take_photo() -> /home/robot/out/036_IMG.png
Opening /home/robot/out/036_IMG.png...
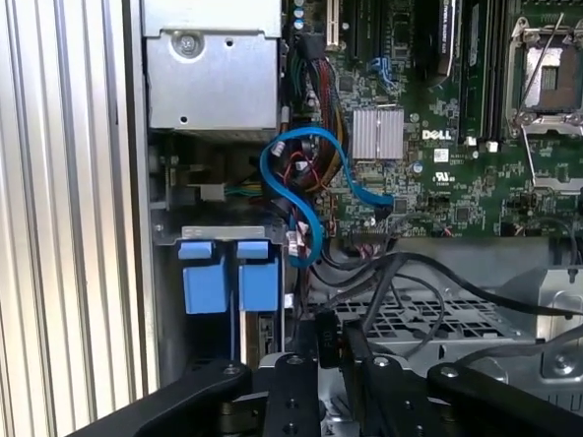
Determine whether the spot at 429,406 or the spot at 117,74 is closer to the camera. That's the spot at 429,406.
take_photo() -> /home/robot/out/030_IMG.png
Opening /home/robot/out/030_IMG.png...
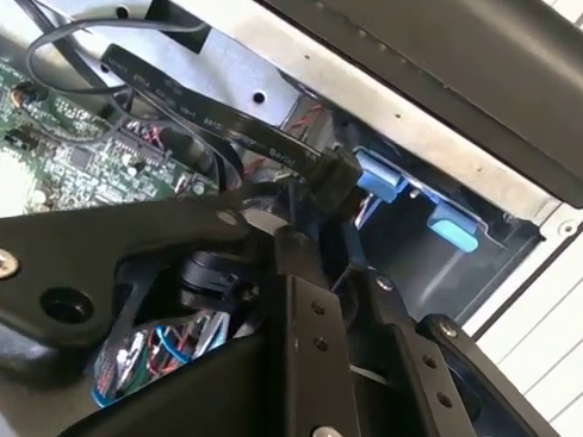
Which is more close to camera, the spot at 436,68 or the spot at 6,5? I'd say the spot at 436,68.
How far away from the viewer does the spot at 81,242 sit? Maybe 8.2cm.
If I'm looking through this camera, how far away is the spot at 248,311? The spot at 248,311 sits about 11.2cm away.
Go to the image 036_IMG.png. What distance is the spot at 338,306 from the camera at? I'd say 35.4cm.
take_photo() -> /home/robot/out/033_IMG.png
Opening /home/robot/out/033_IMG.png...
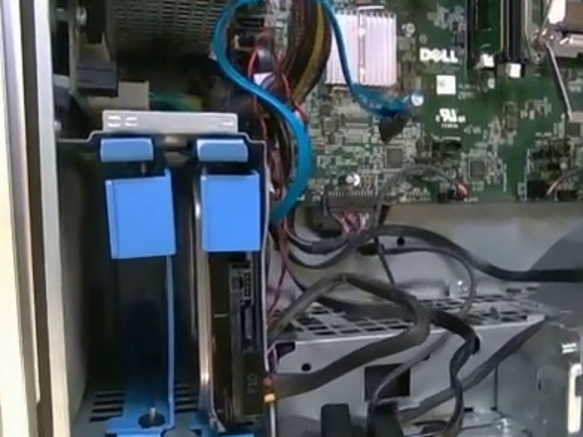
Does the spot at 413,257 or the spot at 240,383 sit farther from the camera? The spot at 413,257 is the more distant one.
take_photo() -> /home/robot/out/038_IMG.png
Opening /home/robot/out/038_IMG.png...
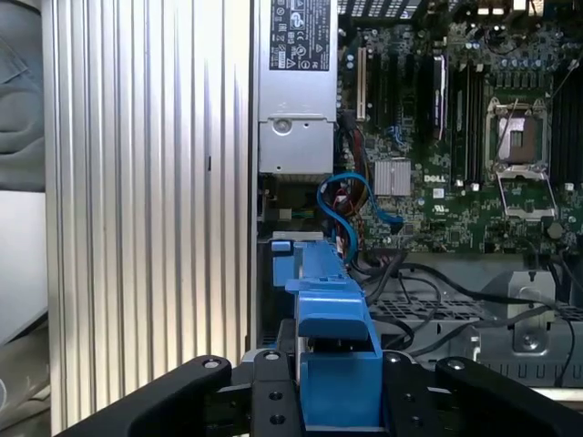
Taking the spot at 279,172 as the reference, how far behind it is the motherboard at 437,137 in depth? Estimated 7.7cm.
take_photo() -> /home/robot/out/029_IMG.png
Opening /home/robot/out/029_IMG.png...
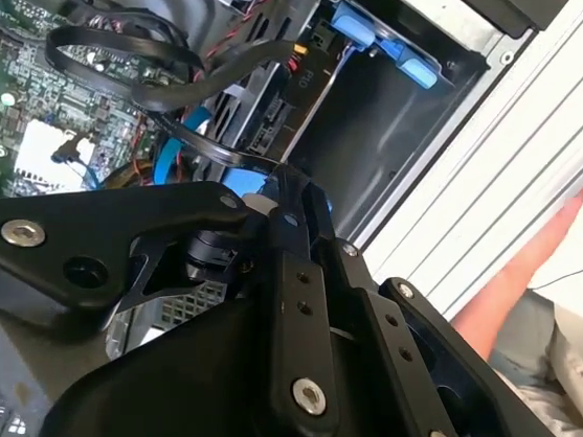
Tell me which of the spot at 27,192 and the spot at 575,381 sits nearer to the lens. Looks like the spot at 27,192.
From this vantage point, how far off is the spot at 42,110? Roughly 27.6cm from the viewpoint.
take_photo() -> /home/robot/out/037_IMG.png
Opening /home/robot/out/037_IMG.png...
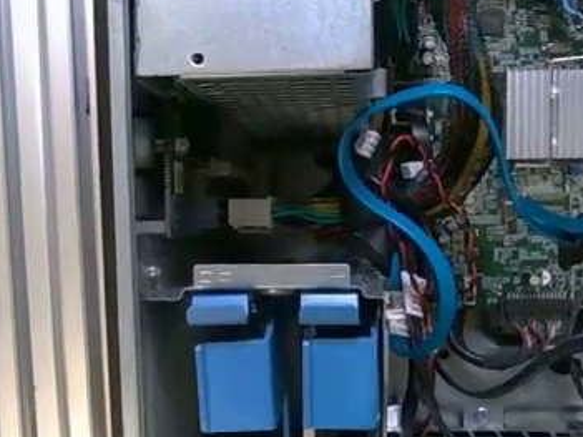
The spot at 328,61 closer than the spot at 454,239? Yes
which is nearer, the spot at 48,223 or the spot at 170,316 It's the spot at 170,316.
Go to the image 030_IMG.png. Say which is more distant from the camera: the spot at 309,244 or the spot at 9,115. Looks like the spot at 9,115.
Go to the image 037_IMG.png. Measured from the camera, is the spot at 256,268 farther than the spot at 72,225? No
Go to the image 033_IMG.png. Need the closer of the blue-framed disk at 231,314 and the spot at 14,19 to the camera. Closer: the blue-framed disk at 231,314
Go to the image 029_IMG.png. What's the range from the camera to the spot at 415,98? 19.8cm from the camera.
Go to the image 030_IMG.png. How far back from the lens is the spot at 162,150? The depth is 28.6cm.
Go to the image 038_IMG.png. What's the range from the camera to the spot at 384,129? 44.4cm from the camera.
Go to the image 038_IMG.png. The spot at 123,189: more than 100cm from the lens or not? No
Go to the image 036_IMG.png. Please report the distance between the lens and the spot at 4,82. 33.9cm from the camera.
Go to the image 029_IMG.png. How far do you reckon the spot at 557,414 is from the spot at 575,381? ~7.3cm
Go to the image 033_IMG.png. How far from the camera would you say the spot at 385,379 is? Roughly 27.5cm from the viewpoint.
